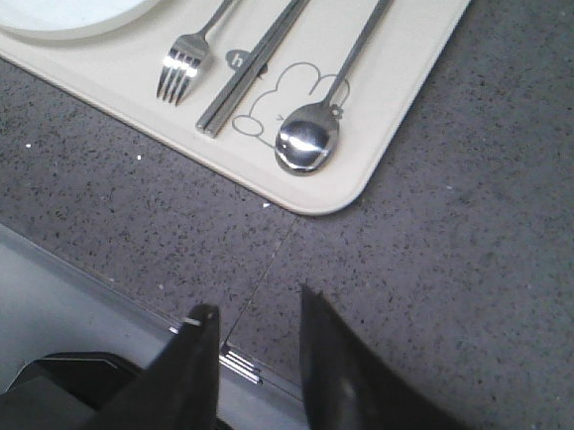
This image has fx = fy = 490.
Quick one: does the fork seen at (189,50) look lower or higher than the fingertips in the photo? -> The fork seen at (189,50) is higher in the photo.
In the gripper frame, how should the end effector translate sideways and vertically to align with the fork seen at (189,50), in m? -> Move the gripper 0.047 m left and 0.053 m up.
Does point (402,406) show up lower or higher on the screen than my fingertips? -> In the shot, point (402,406) appears lower than the fingertips.
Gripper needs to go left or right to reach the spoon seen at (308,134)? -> Right, judging by the image.
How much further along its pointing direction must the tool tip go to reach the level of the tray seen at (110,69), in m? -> 0.253 m from the fingertips.
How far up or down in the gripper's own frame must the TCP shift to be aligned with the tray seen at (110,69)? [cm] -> The gripper's vertical error to the tray seen at (110,69), expressed in its own frame, is 3.9 cm up.
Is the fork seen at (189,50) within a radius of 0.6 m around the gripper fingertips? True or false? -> true
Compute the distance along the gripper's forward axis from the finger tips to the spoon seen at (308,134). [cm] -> 20.3 cm more.
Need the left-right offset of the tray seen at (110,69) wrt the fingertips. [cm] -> Maybe 10.4 cm left.
